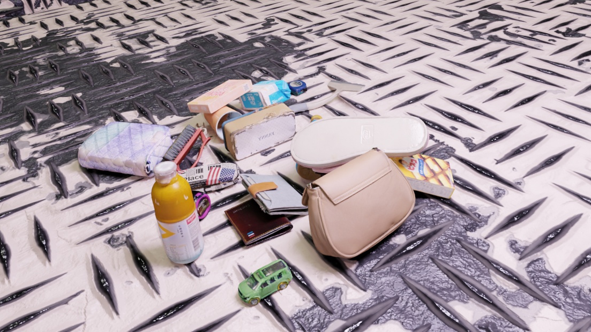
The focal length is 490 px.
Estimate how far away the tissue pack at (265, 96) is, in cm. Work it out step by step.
Edge pixels: (239, 100), (289, 87)
Actual span ≈ 13.7 cm
Apparent span = √((289 − 239)² + (100 − 87)²) = 52 px
Distance = focal length × actual span ÷ apparent span = 490 × 13.7 ÷ 52 = 129.1 cm
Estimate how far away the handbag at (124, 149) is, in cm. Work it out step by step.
Edge pixels: (84, 140), (165, 153)
Actual span ≈ 19.1 cm
Apparent span = √((165 − 84)² + (153 − 140)²) = 82 px
Distance = focal length × actual span ÷ apparent span = 490 × 19.1 ÷ 82 = 114.1 cm
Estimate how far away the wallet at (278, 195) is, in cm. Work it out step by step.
Edge pixels: (240, 174), (307, 213)
Actual span ≈ 15.2 cm
Apparent span = √((307 − 240)² + (213 − 174)²) = 78 px
Distance = focal length × actual span ÷ apparent span = 490 × 15.2 ÷ 78 = 95.5 cm
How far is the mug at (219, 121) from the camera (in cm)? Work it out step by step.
Edge pixels: (238, 111), (219, 137)
Actual span ≈ 8.4 cm
Apparent span = √((238 − 219)² + (137 − 111)²) = 32 px
Distance = focal length × actual span ÷ apparent span = 490 × 8.4 ÷ 32 = 128.6 cm
